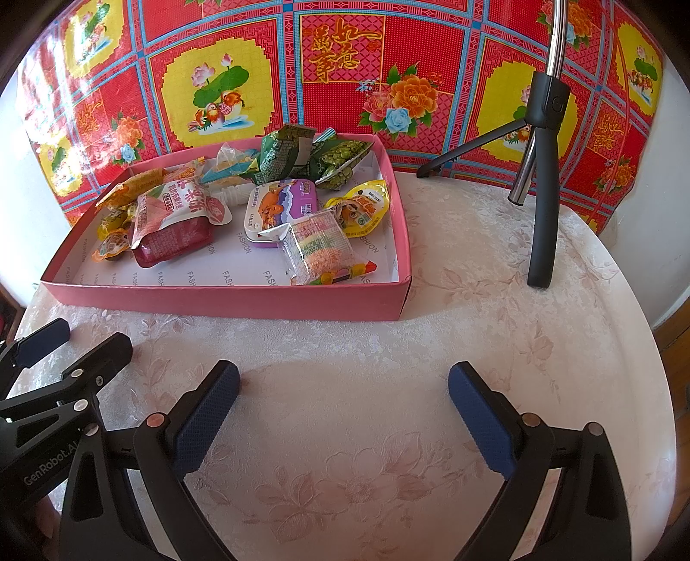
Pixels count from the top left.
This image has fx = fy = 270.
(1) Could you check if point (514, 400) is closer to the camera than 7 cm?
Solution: No.
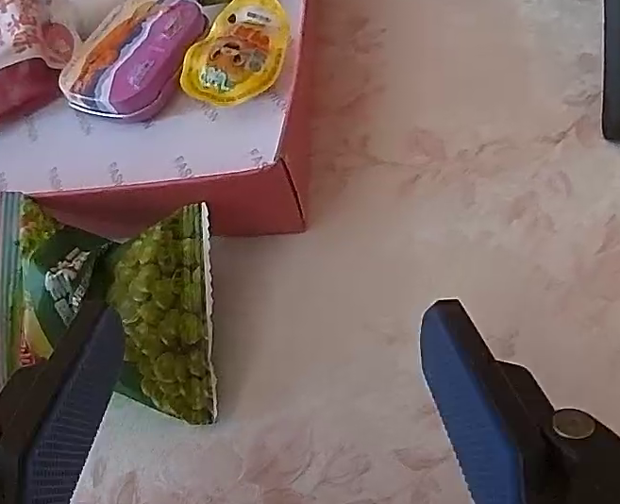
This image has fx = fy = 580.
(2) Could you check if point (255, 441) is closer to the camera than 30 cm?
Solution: Yes.
